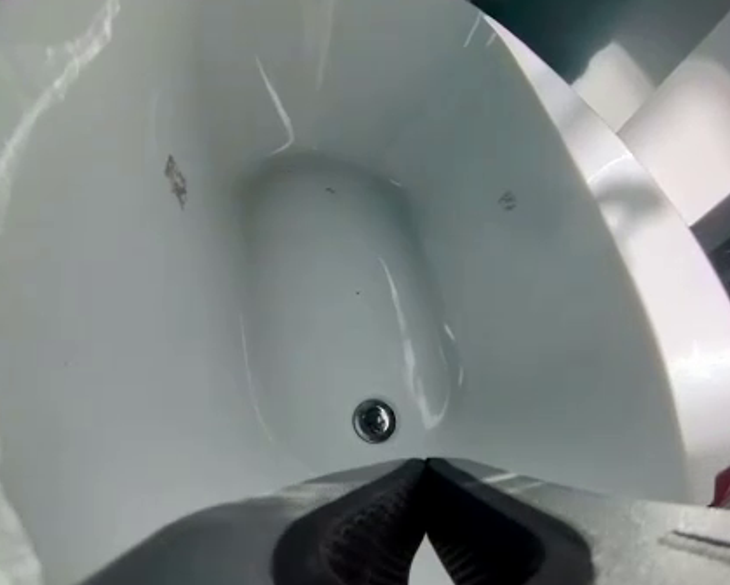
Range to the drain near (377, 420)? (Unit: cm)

37.9 centimeters.

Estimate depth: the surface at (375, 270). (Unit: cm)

54.2 centimeters.

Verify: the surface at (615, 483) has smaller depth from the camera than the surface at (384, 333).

Yep.

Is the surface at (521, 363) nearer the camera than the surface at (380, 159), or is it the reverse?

The surface at (521, 363).

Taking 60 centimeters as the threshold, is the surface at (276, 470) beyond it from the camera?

Nope.

